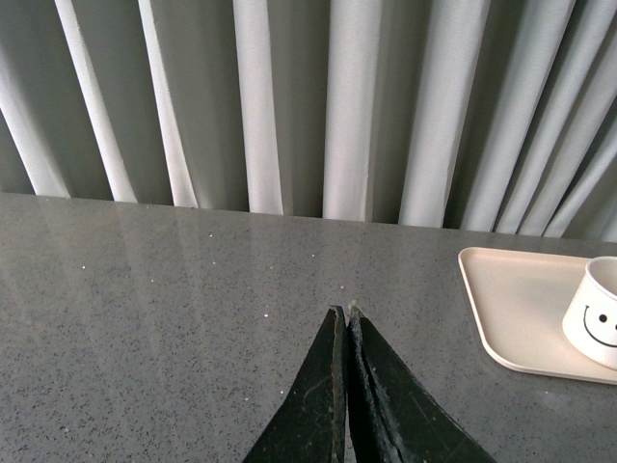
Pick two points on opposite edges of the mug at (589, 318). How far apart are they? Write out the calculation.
Real size ≈ 10.1 cm
Opposite edges: (589, 260), (589, 357)
Size in the image = 357 - 260 = 97 px
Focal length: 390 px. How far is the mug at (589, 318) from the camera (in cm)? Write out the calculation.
Depth = focal length * real size / size in the image = 390 * 10.1 / 97 = 40.6 cm
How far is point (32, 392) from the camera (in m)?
0.357
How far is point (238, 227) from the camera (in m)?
0.630
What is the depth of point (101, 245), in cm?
57.5
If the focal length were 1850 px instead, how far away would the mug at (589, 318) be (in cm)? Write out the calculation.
Depth = focal length * real size / size in the image = 1850 * 10.1 / 97 = 192.6 cm
